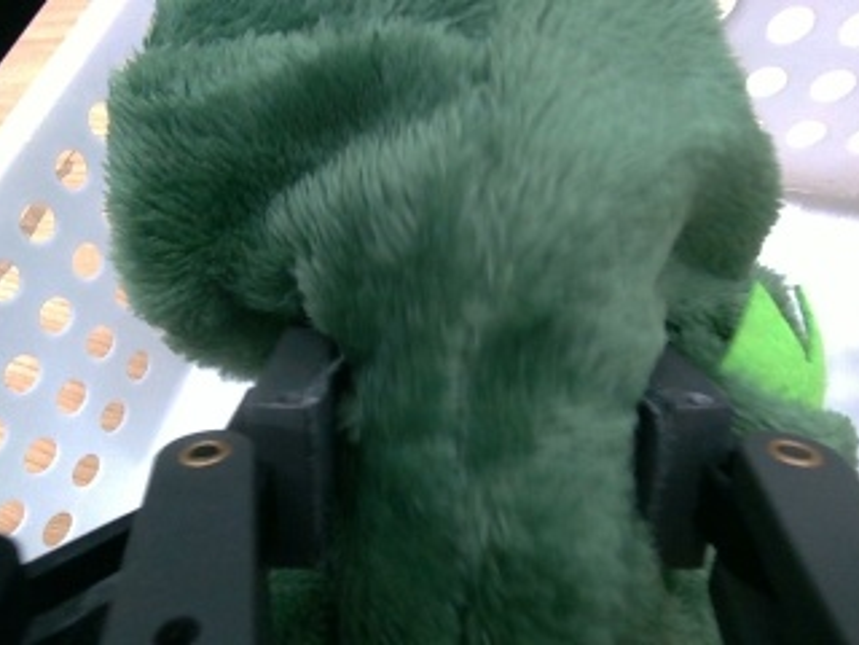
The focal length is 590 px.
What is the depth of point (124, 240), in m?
0.08
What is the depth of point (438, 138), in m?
0.07
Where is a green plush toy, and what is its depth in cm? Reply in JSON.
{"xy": [479, 270], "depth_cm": 7.0}
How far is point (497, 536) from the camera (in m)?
0.07
